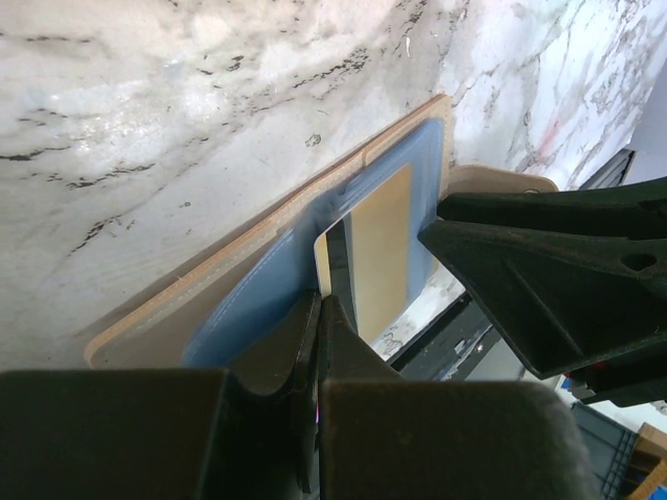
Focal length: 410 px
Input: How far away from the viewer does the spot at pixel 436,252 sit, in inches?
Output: 7.2 in.
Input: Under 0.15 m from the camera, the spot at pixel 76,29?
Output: Yep.
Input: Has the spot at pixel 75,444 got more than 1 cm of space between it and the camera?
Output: Yep.
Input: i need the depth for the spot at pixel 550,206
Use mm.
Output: 172 mm.
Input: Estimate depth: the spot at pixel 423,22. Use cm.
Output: 14.1 cm.
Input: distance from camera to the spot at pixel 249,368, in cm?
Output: 8.1 cm.
